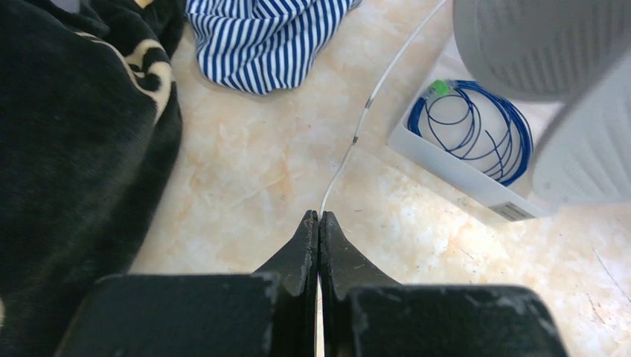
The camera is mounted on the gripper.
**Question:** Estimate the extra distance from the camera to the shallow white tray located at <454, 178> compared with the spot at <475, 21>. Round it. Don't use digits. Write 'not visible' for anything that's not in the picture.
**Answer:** Twenty-two centimetres

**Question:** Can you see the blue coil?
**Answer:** Yes

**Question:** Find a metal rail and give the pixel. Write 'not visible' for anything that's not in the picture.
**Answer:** not visible

